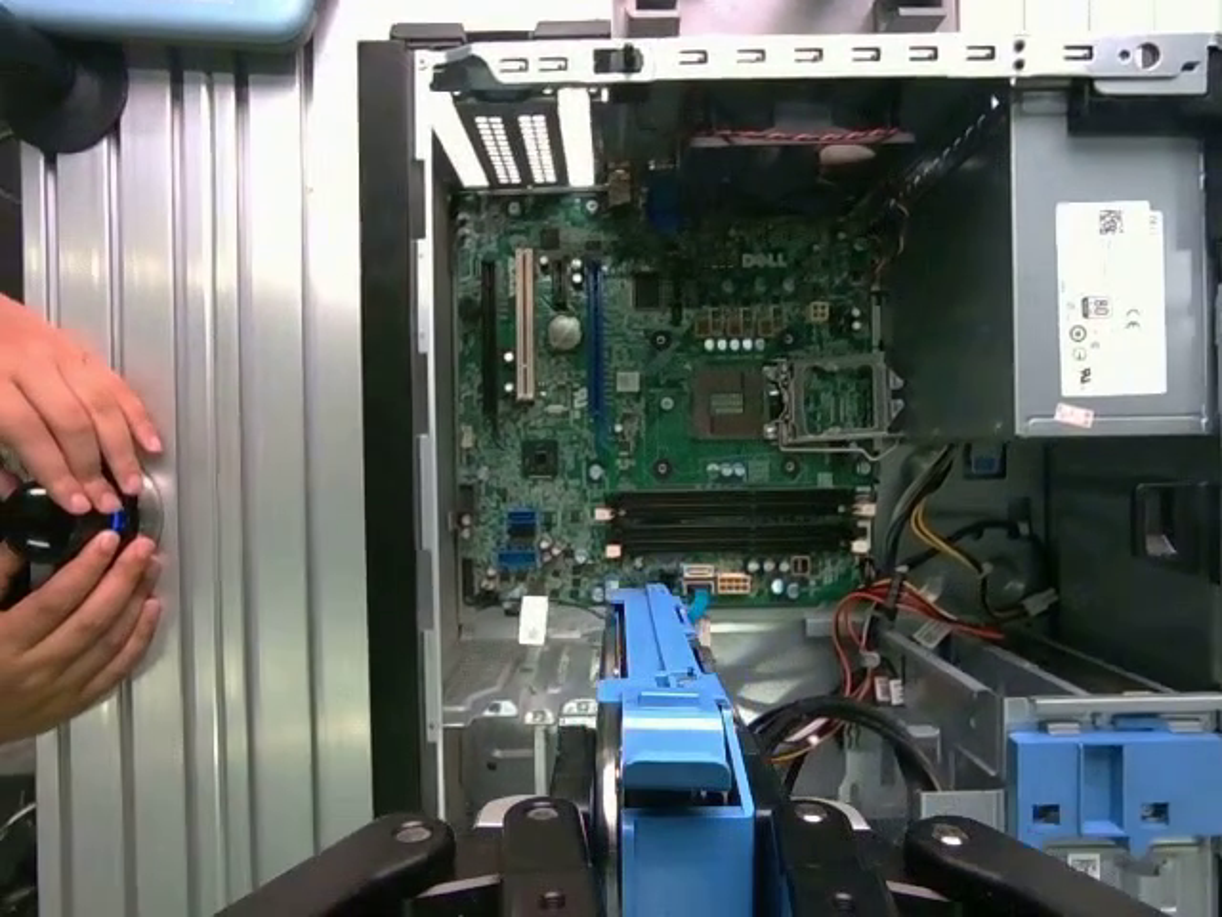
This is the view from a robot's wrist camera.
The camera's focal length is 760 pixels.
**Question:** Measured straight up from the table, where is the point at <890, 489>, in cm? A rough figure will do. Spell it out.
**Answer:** Zero centimetres

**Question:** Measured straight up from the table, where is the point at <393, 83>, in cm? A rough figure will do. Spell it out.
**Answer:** Seventeen centimetres

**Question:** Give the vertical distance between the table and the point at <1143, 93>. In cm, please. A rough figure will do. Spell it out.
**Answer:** Sixteen centimetres

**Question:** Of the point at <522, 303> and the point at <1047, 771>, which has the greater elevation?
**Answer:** The point at <1047, 771>

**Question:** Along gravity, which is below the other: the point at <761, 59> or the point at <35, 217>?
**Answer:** The point at <35, 217>

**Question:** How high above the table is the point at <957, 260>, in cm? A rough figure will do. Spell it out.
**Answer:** Ten centimetres

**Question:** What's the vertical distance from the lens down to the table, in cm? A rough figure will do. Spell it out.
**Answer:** Forty-six centimetres

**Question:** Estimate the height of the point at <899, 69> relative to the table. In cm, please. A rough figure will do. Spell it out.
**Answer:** Seventeen centimetres

